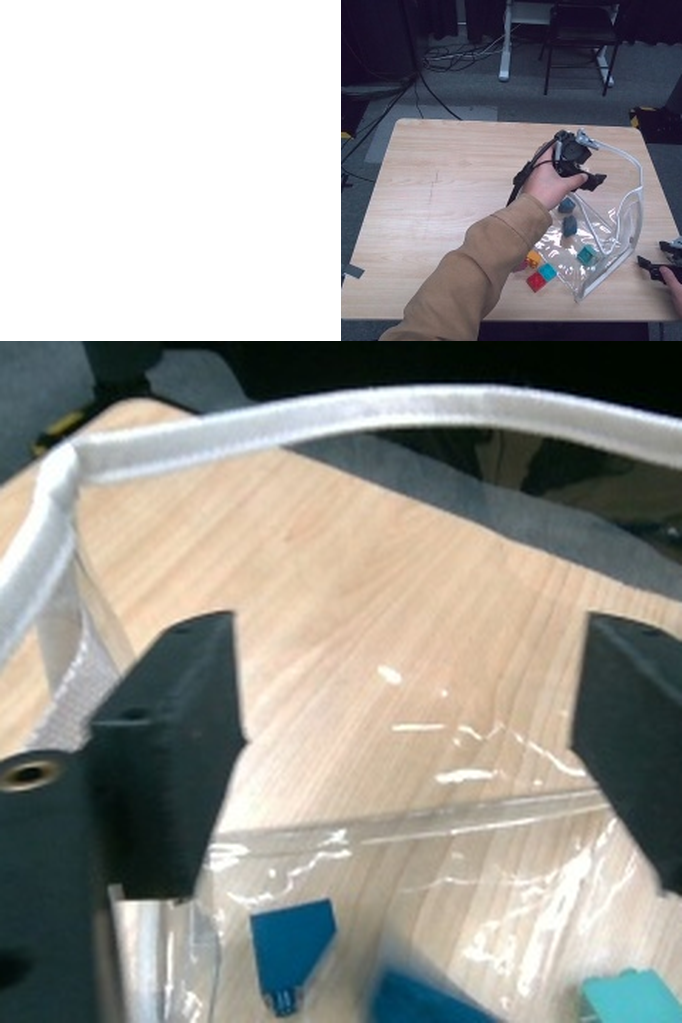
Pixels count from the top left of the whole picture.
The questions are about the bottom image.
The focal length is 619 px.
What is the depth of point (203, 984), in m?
0.248
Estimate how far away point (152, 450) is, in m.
0.137
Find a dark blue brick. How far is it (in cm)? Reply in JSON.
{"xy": [294, 944], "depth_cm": 22.9}
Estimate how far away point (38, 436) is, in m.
1.513
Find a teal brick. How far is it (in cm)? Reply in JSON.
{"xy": [635, 995], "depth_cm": 23.6}
